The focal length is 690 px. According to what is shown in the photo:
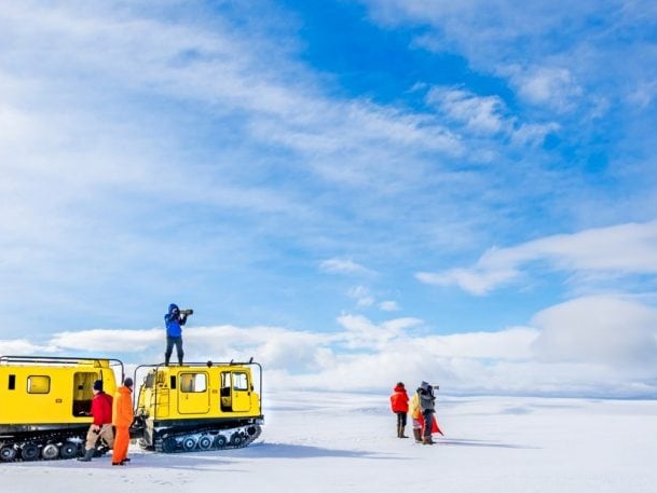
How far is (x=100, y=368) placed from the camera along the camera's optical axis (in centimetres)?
2017

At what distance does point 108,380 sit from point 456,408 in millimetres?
51290

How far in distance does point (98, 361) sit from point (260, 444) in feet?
19.2

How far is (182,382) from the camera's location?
20761mm

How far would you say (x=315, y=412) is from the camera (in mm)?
57324

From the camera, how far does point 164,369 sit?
2072 cm

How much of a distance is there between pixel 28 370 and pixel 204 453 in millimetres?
5350

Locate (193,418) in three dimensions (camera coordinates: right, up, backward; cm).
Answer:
(-398, -507, -2053)

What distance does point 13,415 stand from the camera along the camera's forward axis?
18.6 meters

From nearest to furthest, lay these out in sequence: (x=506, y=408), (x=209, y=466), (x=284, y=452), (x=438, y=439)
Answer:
(x=209, y=466)
(x=284, y=452)
(x=438, y=439)
(x=506, y=408)

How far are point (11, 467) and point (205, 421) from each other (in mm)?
5466

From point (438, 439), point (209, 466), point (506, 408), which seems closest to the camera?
point (209, 466)

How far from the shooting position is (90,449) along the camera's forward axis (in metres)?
18.1

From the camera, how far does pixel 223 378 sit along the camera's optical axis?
70.4ft

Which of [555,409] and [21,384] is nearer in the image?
[21,384]

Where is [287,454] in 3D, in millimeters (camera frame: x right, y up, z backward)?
(-1132, -5772, -19146)

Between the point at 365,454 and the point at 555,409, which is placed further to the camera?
the point at 555,409

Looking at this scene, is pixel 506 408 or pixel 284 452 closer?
pixel 284 452

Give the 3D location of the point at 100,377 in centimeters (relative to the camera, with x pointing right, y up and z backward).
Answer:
(-657, -377, -2014)

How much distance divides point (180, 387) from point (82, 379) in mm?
2772

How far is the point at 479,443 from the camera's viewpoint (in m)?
21.9

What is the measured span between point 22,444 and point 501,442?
14.3 metres

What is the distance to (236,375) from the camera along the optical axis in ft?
71.0
